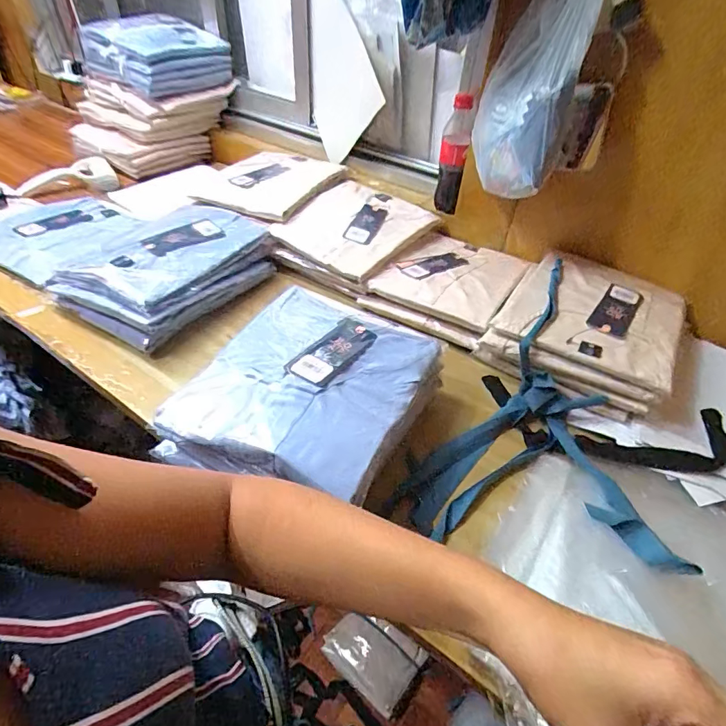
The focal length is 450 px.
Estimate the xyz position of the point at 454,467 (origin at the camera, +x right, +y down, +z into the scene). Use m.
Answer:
(0.105, 0.119, 0.510)

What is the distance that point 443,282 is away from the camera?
688 mm

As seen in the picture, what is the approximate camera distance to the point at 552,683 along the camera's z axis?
0.616ft

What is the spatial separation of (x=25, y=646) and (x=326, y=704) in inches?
43.93

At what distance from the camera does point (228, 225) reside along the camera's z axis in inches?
28.54

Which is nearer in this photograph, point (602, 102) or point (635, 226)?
point (602, 102)

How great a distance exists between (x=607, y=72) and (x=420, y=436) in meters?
0.507

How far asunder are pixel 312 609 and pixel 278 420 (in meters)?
0.988

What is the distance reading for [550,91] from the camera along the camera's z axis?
543mm

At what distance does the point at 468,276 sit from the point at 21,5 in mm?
1643

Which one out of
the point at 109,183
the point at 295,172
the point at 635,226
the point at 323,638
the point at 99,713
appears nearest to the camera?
the point at 99,713

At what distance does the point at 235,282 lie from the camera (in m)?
0.695

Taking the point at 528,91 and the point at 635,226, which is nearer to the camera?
the point at 528,91

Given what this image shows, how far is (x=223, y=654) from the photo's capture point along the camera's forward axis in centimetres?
37.5

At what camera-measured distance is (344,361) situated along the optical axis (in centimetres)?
47.7

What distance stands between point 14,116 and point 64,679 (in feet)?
5.644

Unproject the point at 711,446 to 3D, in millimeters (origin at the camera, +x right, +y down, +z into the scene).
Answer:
(411, 98, 526)

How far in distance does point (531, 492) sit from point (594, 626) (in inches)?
11.39

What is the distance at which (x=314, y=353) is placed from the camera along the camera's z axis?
18.64 inches

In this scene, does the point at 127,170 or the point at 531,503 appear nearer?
the point at 531,503

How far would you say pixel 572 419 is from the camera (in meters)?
0.567

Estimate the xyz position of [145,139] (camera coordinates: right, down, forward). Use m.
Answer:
(-0.501, -0.514, 1.025)

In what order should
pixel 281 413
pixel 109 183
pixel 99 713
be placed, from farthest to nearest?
pixel 109 183, pixel 281 413, pixel 99 713
